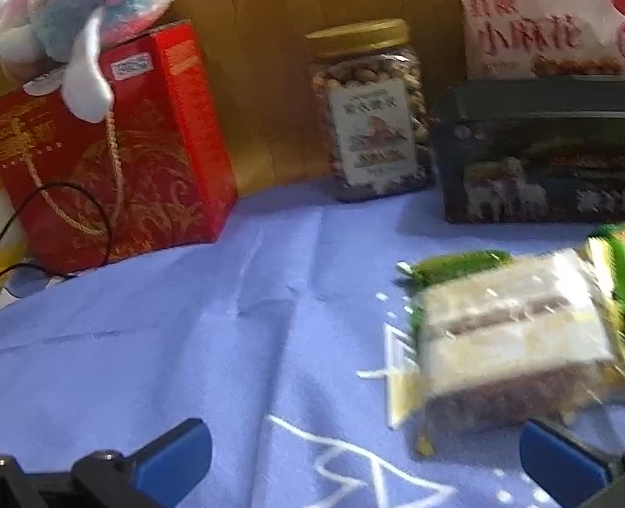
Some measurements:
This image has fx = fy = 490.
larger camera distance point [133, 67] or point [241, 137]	Point [241, 137]
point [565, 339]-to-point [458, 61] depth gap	11.0 in
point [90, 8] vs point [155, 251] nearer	Point [90, 8]
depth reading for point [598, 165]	11.6 in
